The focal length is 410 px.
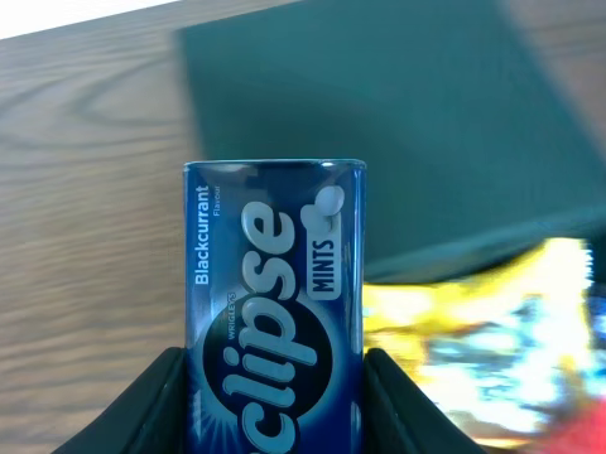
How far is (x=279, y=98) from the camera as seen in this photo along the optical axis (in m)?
0.228

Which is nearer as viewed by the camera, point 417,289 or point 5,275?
point 417,289

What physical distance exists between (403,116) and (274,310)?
172 millimetres

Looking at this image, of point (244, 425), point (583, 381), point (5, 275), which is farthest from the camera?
point (5, 275)

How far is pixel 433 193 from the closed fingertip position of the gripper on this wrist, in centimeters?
14.1

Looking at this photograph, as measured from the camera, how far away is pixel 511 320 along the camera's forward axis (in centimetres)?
20.5

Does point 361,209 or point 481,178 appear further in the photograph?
point 481,178

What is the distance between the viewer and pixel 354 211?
0.081 metres

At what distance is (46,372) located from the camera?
0.244 meters

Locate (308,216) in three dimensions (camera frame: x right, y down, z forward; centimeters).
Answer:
(0.1, -0.2, 8.1)

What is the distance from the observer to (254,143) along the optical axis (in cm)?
21.6

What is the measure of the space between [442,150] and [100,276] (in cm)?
22.8

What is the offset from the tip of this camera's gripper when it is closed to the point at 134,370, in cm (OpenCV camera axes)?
(-9.7, 5.5, 15.2)

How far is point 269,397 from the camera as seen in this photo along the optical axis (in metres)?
0.079

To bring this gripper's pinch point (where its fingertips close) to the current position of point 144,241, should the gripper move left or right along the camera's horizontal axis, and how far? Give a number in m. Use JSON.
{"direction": "left", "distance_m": 0.103}

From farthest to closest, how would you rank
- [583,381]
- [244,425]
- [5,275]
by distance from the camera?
[5,275], [583,381], [244,425]

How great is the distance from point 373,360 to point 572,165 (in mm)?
183

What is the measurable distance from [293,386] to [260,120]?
0.169 metres

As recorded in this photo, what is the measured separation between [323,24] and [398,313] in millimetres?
174

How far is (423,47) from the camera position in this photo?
0.243 meters

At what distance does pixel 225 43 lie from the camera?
0.800 ft

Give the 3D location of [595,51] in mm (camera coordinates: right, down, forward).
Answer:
(238, -144, 352)

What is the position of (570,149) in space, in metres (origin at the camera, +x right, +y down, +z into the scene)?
(0.135, -0.039, 0.217)

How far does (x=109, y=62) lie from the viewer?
1.115ft

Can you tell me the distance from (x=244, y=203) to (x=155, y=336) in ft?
0.676

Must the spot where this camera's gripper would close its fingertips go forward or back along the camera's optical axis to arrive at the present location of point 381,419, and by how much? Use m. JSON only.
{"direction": "back", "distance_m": 0.021}
